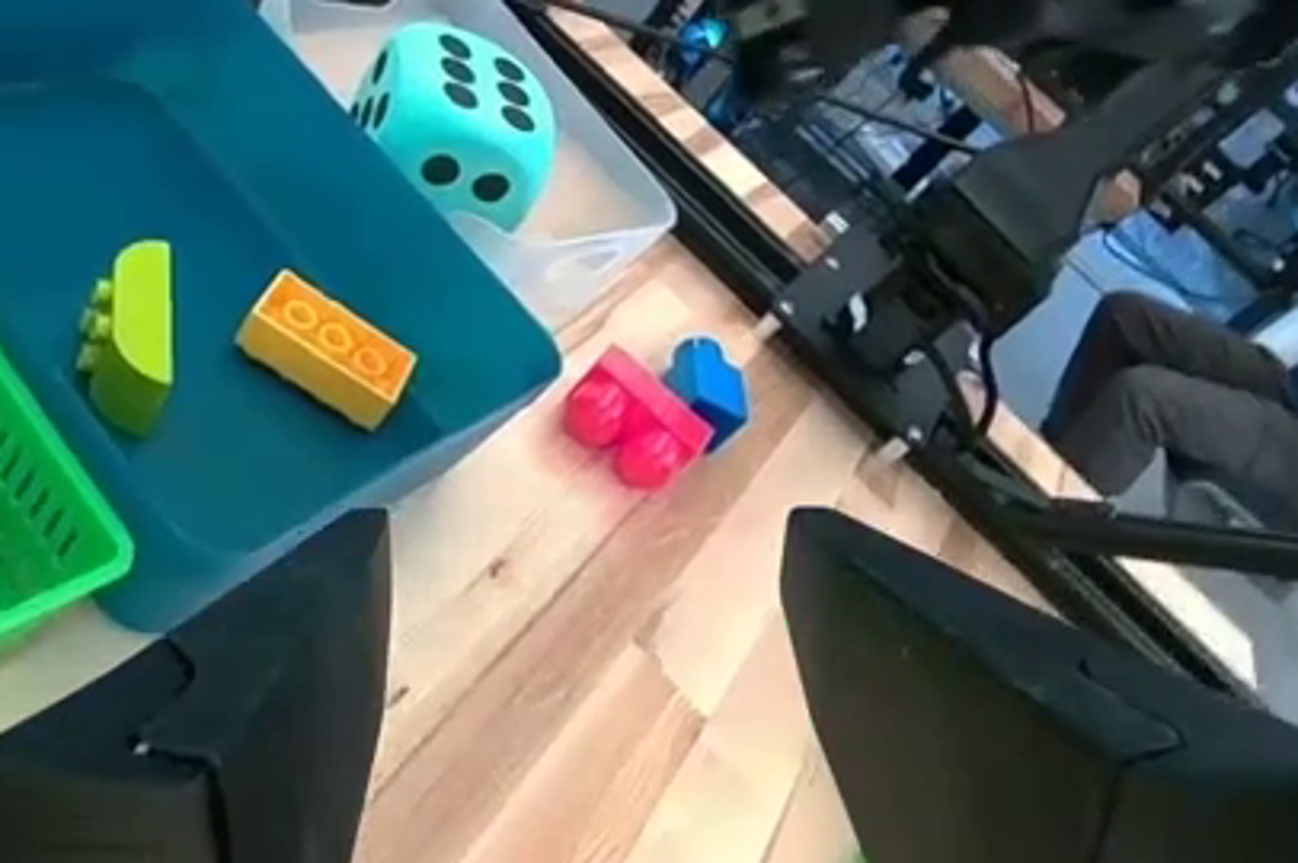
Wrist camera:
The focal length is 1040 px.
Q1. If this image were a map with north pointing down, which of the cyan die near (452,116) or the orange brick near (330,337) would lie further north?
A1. the orange brick

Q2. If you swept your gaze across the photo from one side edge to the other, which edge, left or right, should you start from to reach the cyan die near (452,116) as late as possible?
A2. right

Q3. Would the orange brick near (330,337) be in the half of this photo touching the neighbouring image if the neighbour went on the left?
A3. yes

